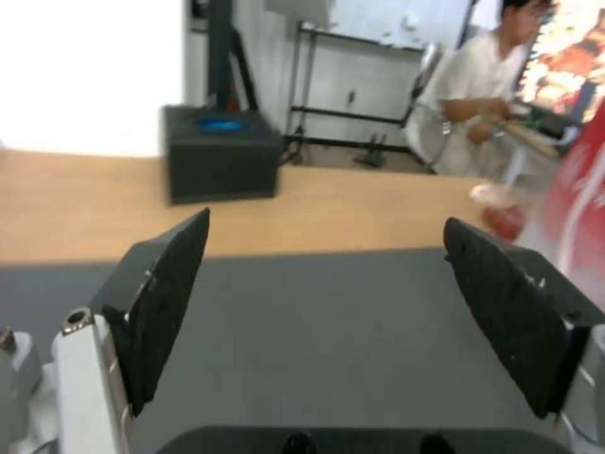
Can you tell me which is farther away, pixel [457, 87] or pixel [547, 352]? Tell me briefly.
Probably pixel [457, 87].
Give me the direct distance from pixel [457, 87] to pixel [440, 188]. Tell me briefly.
Somewhere around 145.1 centimetres.
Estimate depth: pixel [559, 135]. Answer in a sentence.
Its depth is about 132.2 centimetres.
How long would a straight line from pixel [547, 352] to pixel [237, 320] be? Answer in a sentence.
I get 33.4 centimetres.
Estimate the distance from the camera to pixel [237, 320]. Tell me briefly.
Somewhere near 37.5 centimetres.
